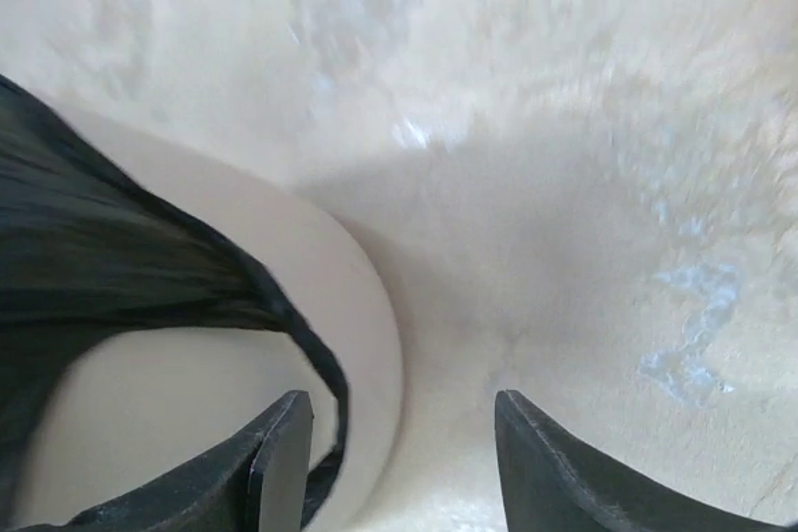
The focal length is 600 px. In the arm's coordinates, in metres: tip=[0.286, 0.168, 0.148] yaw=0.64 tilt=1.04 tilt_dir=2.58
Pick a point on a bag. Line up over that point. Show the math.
Bag: at (0, 254)
Spot straight below the gripper: (571, 384)
Gap right in the image ≈ -0.059 m
Gap up in the image ≈ 0.033 m
Image right, in the arm's axes = (cos(yaw), sin(yaw)) = (cos(0.64), sin(0.64)) = (0.802, 0.597)
Image up, in the arm's axes = (-sin(yaw), cos(yaw)) = (-0.597, 0.802)
Move = gap right · image right + gap up · image up = -0.059 · (0.802, 0.597) + 0.033 · (-0.597, 0.802) = (-0.067, -0.009) m
Goal = tip + move = (0.286, 0.168) + (-0.067, -0.009) = (0.219, 0.159) m
Length of the move = √((-0.067)² + (-0.009)²) = 0.068 m
Lined up before the move (within 0.02 m)? 0.068 ≥ 0.02, so no
